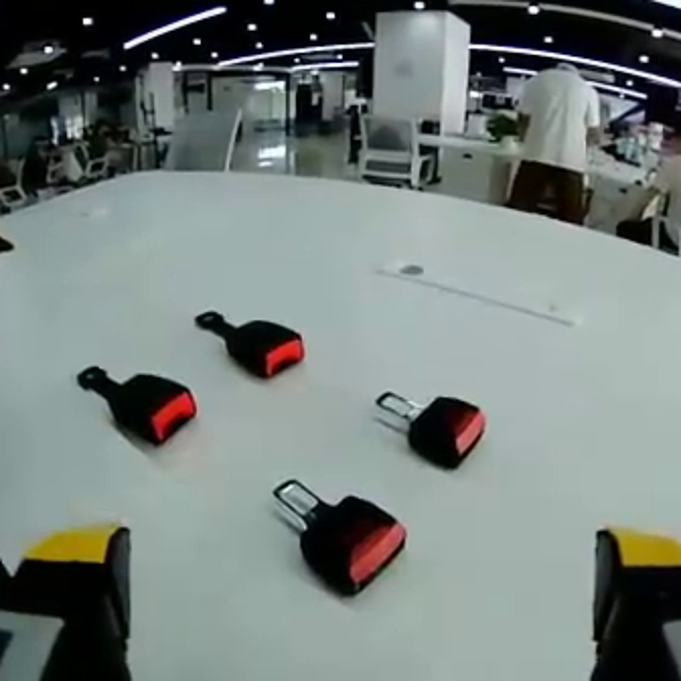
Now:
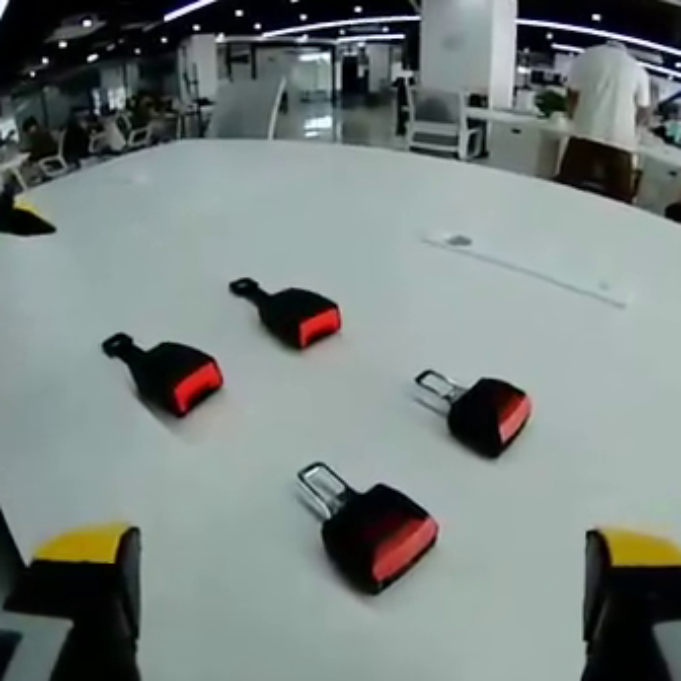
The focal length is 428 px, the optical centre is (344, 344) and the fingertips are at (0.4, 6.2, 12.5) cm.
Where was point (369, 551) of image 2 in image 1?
[345, 556]
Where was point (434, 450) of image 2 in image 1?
[396, 465]
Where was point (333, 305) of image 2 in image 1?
[296, 335]
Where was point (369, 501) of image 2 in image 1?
[341, 512]
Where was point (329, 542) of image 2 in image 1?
[307, 551]
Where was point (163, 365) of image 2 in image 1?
[139, 396]
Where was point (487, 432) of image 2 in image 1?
[445, 446]
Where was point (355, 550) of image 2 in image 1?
[332, 556]
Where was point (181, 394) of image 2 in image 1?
[158, 422]
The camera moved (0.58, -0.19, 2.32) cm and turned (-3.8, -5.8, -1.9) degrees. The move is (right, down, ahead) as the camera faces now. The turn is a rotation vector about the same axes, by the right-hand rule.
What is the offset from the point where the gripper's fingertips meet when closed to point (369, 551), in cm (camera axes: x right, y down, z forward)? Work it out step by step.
Same point in image 1: (345, 556)
Lens distortion: too large to triangulate
Estimated depth: about 19.5 cm
Right of the camera: about 1.2 cm
Down from the camera: about 10.3 cm
From the fingertips = (right, down, depth) - fingertips = (1.2, 10.3, 19.5) - (0.4, 6.2, 12.5) = (0.8, 4.1, 7.0) cm
Is that point where the fingertips would close? no
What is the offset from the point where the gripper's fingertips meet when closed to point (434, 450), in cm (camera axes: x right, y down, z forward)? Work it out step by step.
Same point in image 1: (396, 465)
Lens distortion: small
Without the rotation = (396, 465) rotated by (3.8, 5.8, 1.9) degrees = (436, 439)
Disparity in y = 439 - 450 = -11 px
Pixels from centre = 439 - 344 = 95 px
Depth = (focal length * move down - pixels from centre * move ahead) / disparity = (428 * (-0.19) - 95 * 2.32) / (-11) = (-81.32 - 220.4) / (-11) = -301.72 / (-11) = 27.4 cm
Right of the camera: about 6.0 cm
Down from the camera: about 7.1 cm
From the fingertips = (right, down, depth) - fingertips = (6.0, 7.1, 27.4) - (0.4, 6.2, 12.5) = (5.6, 0.9, 14.9) cm
Is that point where the fingertips would close? no
